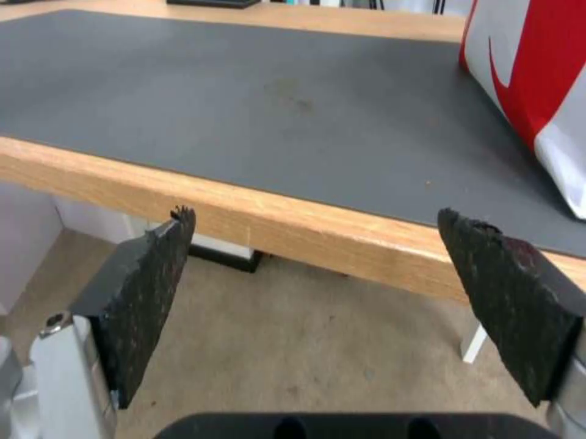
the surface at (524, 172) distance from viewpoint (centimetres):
20.8
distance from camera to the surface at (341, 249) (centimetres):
17.7
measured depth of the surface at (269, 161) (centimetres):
22.4
